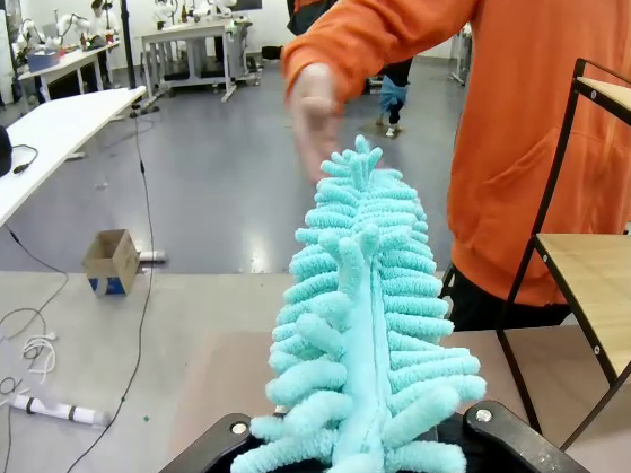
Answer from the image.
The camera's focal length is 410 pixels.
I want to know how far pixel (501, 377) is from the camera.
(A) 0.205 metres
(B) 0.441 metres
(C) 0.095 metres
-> B
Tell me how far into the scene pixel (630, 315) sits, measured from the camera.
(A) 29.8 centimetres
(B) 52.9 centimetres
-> A
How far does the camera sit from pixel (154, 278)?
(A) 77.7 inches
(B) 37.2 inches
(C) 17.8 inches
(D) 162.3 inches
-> A
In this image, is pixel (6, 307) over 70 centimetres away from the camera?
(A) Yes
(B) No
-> A
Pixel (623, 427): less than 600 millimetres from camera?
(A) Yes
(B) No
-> A
